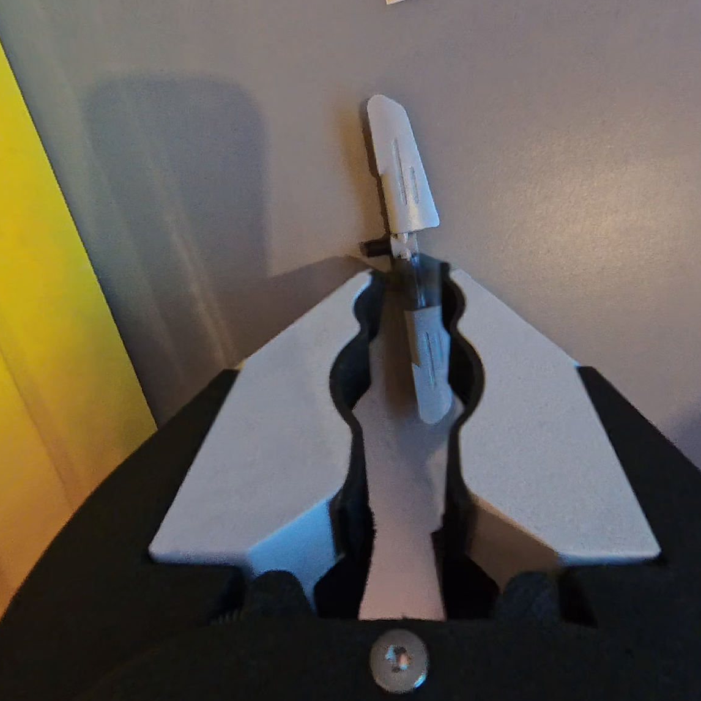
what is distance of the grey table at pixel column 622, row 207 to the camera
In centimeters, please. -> approximately 13.9 cm
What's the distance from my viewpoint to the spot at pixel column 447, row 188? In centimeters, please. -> approximately 14.5 cm
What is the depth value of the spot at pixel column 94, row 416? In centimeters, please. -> approximately 14.8 cm
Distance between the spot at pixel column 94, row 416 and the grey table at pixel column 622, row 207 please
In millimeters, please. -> approximately 165 mm
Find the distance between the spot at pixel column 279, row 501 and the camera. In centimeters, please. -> approximately 7.4 cm
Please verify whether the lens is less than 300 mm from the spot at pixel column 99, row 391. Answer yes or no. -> yes
